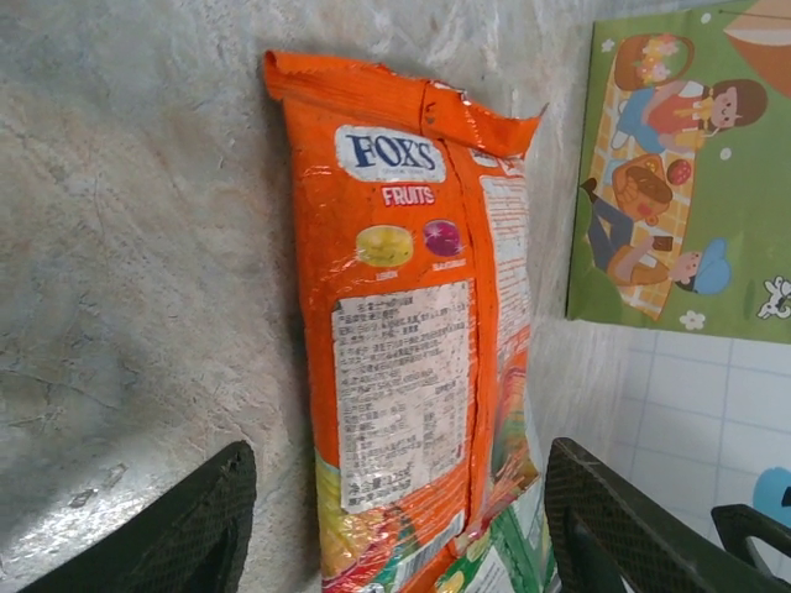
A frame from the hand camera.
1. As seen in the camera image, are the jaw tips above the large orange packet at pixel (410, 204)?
No
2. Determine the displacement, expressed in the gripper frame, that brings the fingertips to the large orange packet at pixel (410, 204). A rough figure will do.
Right by 0 centimetres / up by 4 centimetres / forward by 6 centimetres
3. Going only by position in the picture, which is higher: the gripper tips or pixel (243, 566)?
The gripper tips
